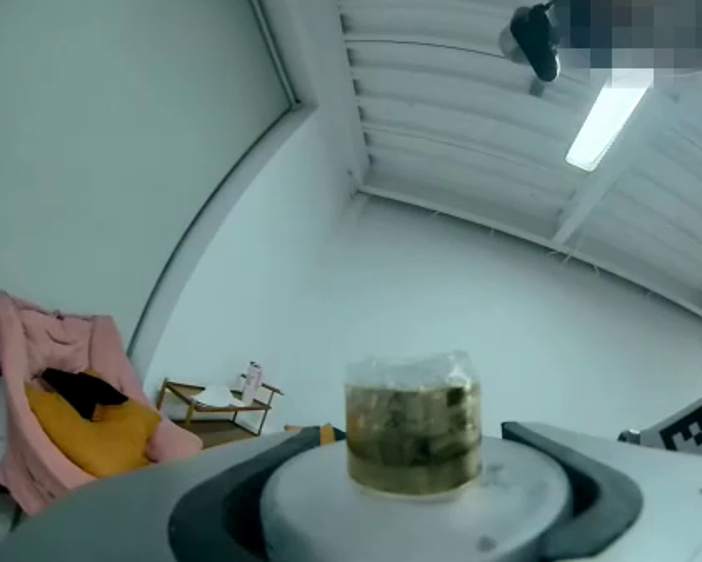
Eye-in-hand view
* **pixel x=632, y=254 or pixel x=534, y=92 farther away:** Pixel x=632, y=254.
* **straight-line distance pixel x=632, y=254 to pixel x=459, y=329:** 2.14 m.
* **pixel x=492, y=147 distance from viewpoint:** 1.68 m.
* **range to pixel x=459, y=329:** 2.00 m.
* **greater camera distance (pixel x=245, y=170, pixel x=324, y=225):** Pixel x=324, y=225.
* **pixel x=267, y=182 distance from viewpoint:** 1.64 m.
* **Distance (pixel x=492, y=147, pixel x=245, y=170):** 1.82 m.
